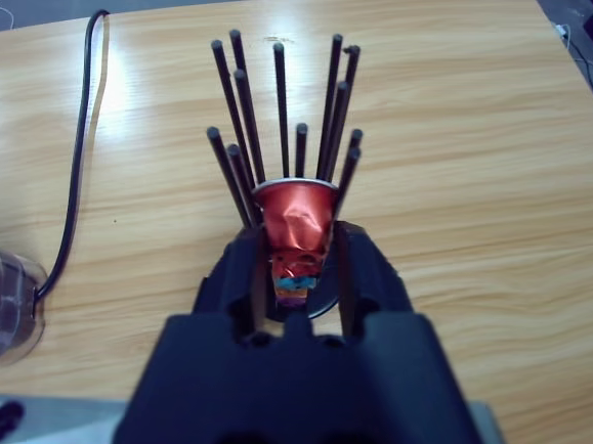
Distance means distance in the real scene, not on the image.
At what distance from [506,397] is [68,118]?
500 millimetres

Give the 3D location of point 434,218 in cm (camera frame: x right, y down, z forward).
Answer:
(13.5, -0.3, 29.8)

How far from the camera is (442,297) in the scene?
269 millimetres

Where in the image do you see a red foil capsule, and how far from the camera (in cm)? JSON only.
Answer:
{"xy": [295, 218], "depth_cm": 12.0}

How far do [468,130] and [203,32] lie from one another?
0.332 m

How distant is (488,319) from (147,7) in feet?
6.214

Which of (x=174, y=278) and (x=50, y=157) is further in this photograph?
(x=50, y=157)

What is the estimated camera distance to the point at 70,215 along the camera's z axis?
28.3 centimetres

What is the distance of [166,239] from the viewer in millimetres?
283

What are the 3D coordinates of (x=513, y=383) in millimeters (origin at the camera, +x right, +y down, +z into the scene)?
(182, 135, 242)

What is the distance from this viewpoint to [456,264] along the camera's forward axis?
0.281 m

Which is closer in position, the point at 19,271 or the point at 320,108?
the point at 19,271

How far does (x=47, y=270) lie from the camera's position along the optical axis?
0.884 ft

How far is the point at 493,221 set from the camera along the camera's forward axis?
298 mm

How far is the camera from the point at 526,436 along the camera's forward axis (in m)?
0.227

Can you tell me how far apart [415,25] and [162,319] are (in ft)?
1.481

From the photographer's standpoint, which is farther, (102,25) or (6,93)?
(102,25)

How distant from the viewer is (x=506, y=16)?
1.370ft
